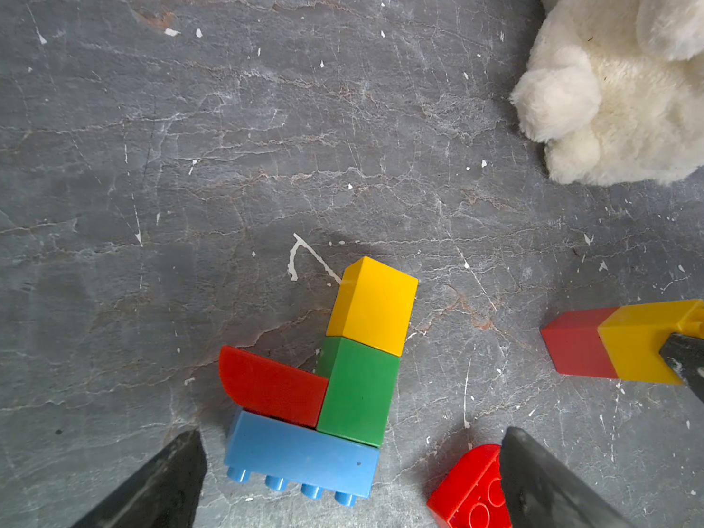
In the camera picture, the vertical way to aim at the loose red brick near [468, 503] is down.
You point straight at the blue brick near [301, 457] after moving 2.1 centimeters to the left and 3.6 centimeters down.
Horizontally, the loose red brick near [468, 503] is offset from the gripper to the right.
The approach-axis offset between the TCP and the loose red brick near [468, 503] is 3.5 centimeters.
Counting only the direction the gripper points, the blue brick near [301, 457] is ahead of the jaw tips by 2.3 centimeters.
